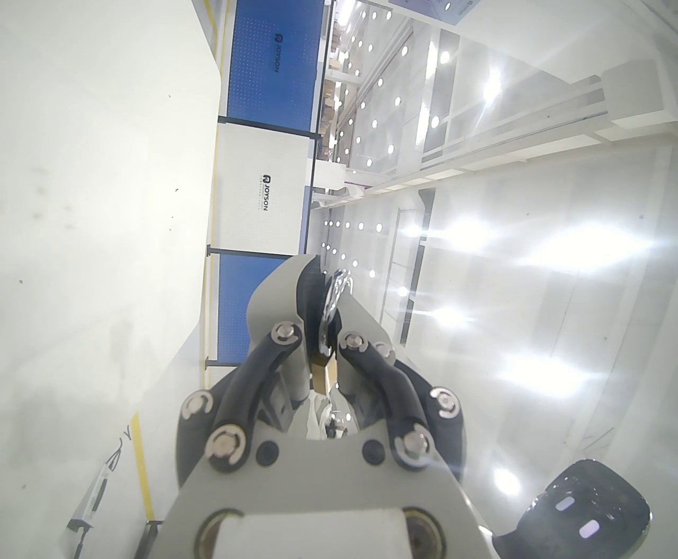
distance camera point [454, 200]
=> 4.66 m
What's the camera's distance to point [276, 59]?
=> 2.43 m
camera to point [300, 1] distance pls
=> 2.35 m
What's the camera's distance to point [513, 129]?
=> 3.52 m
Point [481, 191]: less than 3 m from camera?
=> no
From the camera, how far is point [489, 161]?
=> 3.88 m
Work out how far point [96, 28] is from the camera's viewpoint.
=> 0.17 m
